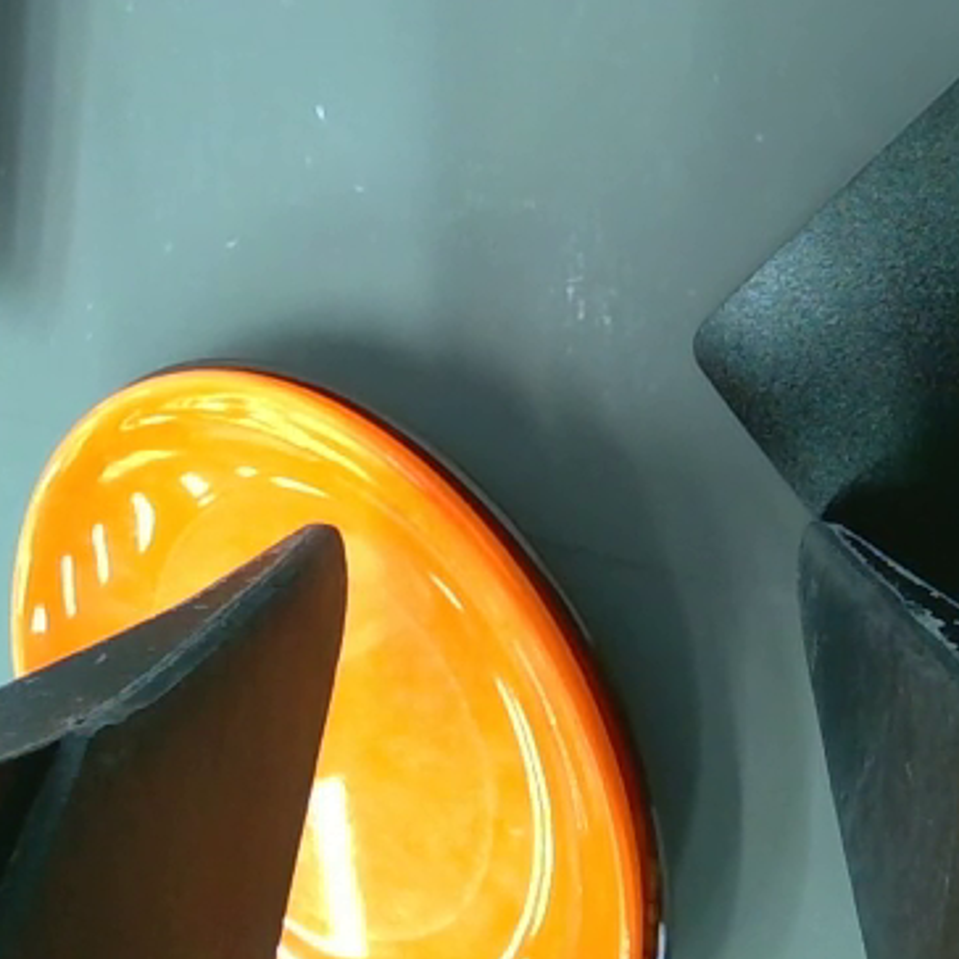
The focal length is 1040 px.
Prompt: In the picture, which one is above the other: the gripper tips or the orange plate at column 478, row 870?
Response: The gripper tips appear above the orange plate at column 478, row 870 in the picture.

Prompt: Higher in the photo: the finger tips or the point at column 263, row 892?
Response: In the photo, the finger tips appear higher than the point at column 263, row 892.

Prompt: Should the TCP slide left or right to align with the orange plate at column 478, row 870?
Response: Hmm, left.

